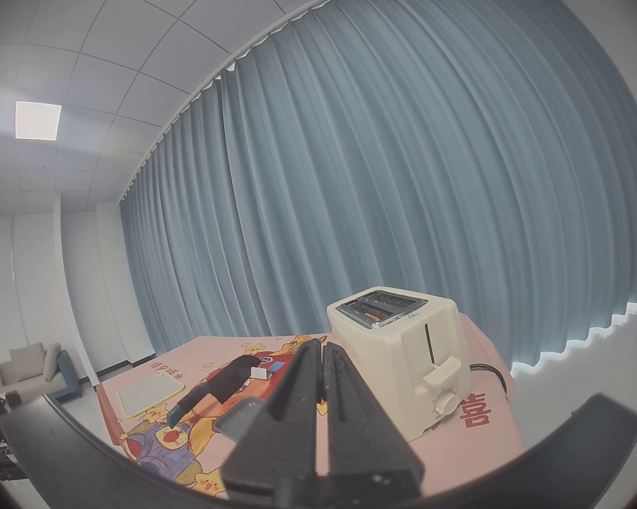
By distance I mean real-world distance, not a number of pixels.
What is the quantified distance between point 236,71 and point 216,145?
2.314ft

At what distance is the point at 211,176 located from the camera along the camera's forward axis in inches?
57.54

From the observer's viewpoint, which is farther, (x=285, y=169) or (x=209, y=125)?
(x=209, y=125)

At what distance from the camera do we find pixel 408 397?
19.0 cm

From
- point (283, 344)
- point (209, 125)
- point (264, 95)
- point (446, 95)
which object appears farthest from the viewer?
point (209, 125)

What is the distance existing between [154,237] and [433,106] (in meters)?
3.009

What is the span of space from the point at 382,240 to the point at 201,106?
2055mm

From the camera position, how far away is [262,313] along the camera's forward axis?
1393 mm

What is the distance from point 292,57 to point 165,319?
3.211m

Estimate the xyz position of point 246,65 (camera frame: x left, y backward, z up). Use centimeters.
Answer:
(62.7, -121.0, 158.7)

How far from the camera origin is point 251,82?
3.962 feet

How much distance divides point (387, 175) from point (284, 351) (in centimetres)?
90.0

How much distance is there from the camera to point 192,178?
1595 mm

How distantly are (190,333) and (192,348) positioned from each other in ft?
5.039

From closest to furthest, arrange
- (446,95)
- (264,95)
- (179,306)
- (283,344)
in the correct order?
1. (283,344)
2. (446,95)
3. (264,95)
4. (179,306)

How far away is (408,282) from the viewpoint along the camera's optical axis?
3.203ft

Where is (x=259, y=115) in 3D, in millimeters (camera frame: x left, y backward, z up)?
(435, -1214, 997)

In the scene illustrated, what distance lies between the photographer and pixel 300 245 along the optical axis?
1192 millimetres

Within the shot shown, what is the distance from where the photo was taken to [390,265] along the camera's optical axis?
1002 mm

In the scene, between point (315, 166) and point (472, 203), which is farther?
point (315, 166)

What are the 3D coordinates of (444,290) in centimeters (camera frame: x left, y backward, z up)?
(-64.1, -91.7, -19.1)

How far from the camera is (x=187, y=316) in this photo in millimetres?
1941

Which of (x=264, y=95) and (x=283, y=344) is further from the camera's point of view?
(x=264, y=95)
